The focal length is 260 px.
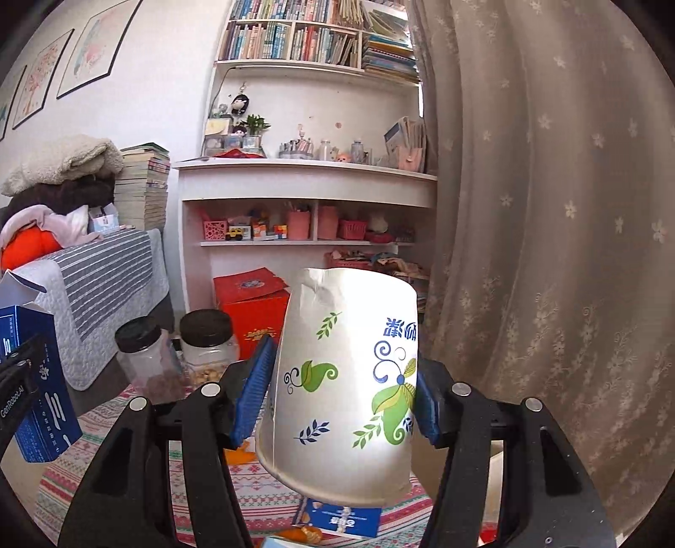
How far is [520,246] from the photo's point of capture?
56.2 cm

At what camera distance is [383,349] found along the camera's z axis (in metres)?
0.08

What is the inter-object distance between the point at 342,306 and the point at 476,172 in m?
0.73

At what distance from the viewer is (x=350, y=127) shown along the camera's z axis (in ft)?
3.79

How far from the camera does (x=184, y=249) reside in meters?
0.76

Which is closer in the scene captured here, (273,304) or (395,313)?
(395,313)

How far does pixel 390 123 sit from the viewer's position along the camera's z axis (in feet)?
3.91

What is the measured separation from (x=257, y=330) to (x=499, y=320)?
2.650ft

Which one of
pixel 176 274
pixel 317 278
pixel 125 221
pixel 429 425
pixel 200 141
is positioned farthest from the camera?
pixel 176 274

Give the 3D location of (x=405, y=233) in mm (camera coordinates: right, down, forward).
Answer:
(318, -195, 1187)

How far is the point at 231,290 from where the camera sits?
0.94m

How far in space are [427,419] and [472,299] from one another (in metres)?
0.72

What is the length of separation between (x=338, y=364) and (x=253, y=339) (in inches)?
35.70

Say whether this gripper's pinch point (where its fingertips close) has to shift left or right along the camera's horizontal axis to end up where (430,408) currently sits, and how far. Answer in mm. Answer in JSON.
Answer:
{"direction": "right", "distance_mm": 28}

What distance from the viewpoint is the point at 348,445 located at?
7.0 cm

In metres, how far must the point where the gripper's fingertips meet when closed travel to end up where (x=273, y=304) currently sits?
0.81

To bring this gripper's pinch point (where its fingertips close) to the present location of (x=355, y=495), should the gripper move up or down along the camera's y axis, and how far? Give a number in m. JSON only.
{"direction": "down", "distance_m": 0.034}

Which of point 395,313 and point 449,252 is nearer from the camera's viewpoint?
point 395,313

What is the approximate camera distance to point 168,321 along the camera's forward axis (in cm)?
102.4

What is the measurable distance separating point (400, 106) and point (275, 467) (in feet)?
4.98

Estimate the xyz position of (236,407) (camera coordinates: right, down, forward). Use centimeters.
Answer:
(-3.2, 4.1, 6.9)

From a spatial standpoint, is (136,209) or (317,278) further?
(136,209)

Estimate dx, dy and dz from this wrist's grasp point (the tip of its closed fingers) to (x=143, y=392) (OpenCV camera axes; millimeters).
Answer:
(-349, 172, 203)

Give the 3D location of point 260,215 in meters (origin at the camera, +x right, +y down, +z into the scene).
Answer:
(-0.333, -0.260, 1.073)

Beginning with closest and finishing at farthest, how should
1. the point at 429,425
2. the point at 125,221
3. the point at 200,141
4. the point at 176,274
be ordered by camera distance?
the point at 429,425, the point at 125,221, the point at 200,141, the point at 176,274

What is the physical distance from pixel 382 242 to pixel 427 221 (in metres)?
0.22

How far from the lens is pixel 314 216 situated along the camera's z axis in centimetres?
106.4
